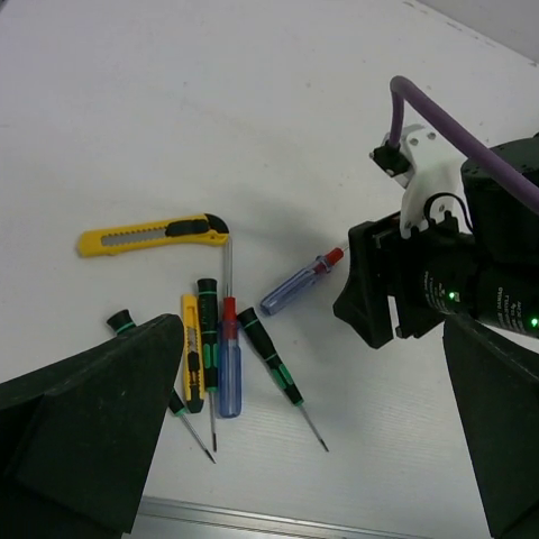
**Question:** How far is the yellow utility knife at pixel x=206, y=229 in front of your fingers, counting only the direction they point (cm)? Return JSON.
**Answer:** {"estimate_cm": 20.4}

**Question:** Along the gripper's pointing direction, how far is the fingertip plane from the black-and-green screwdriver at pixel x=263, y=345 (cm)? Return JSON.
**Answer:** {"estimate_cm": 11.5}

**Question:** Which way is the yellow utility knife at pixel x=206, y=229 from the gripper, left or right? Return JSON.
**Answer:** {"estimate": "left"}

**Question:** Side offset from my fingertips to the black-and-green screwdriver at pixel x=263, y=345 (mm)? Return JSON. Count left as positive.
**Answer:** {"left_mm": 53}

